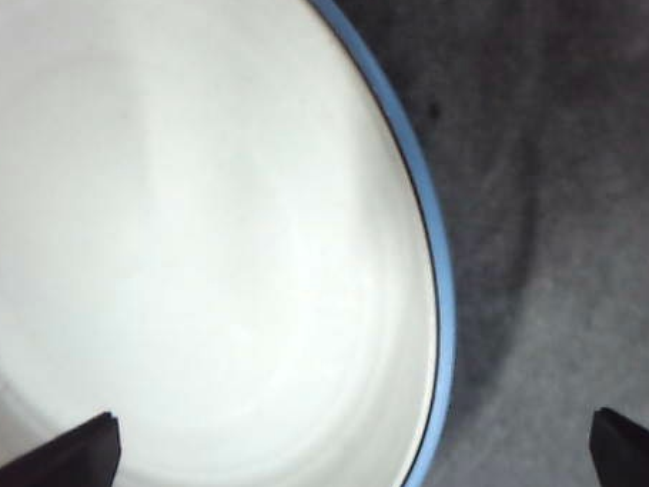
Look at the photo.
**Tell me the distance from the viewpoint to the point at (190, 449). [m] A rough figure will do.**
0.22

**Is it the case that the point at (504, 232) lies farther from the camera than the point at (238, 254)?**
No

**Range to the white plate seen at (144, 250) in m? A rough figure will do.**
0.21

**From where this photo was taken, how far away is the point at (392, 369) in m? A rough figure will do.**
0.17

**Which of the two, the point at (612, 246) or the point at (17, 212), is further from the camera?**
point at (17, 212)

